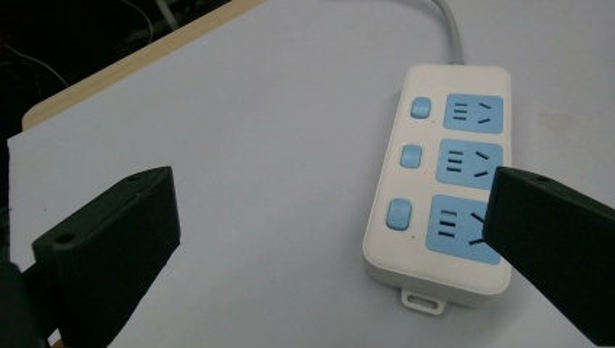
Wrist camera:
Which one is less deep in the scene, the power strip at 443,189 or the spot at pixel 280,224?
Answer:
the power strip at 443,189
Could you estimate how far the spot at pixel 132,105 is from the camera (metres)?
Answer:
0.344 m
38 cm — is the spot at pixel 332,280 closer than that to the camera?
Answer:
yep
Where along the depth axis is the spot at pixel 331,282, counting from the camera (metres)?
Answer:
0.189 m
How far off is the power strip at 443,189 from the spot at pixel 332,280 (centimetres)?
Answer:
8.4 cm
